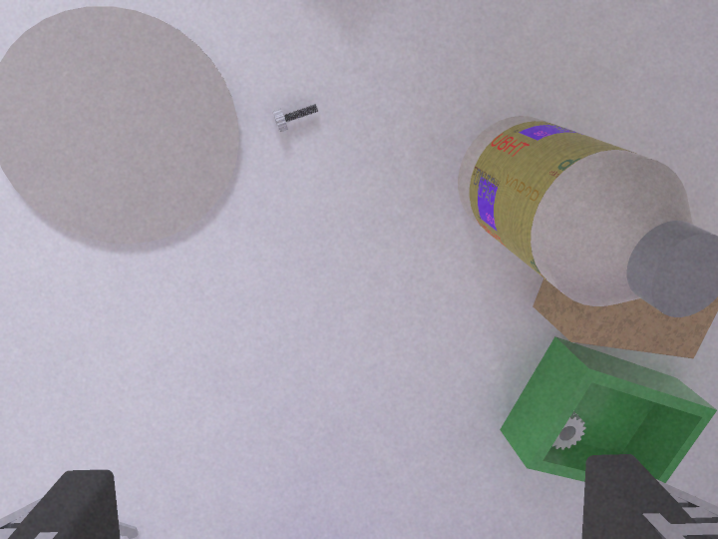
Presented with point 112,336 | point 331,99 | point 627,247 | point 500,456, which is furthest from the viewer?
point 500,456

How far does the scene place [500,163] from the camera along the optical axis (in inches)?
10.73

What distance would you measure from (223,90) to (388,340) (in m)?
0.156

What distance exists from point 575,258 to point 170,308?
18.9 centimetres

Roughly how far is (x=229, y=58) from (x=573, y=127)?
173mm

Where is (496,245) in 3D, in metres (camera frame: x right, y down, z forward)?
(0.074, -0.013, 0.329)

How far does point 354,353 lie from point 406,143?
4.60 inches

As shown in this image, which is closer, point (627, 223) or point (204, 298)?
point (627, 223)

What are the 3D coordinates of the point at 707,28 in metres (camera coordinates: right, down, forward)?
(0.175, -0.121, 0.309)

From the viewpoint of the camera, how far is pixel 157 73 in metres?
0.254

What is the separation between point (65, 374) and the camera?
301 mm

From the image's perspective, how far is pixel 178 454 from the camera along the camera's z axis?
334 mm

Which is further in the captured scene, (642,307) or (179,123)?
(642,307)

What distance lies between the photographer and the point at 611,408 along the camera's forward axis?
1.294 ft

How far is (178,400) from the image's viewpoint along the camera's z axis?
32.1 centimetres

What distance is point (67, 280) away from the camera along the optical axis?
0.283 meters

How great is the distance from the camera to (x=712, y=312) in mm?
328
